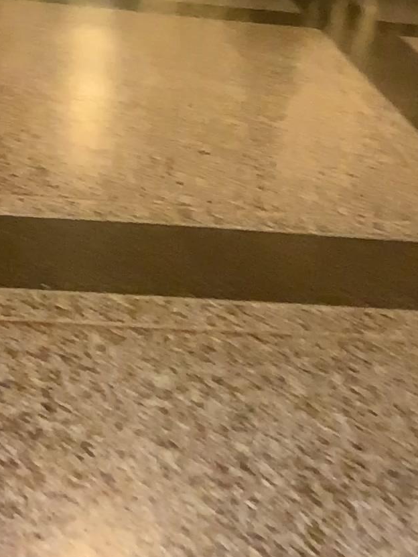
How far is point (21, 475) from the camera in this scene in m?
2.20

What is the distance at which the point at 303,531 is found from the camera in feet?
7.04

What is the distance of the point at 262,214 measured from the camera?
12.0 feet

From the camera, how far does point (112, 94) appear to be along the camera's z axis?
15.9 feet

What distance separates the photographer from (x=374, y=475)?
2349 mm

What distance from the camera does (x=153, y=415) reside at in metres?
2.47

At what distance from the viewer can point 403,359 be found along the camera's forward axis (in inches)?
113

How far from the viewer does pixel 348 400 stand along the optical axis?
8.68 ft

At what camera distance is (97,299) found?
3.01m
